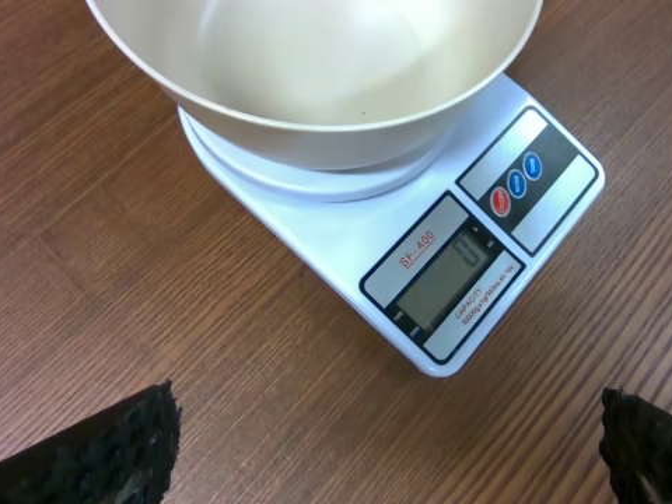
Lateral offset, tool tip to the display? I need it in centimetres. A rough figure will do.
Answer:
3 to the right
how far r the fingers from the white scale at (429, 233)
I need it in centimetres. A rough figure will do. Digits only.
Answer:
14
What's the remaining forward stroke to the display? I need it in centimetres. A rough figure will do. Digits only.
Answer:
13
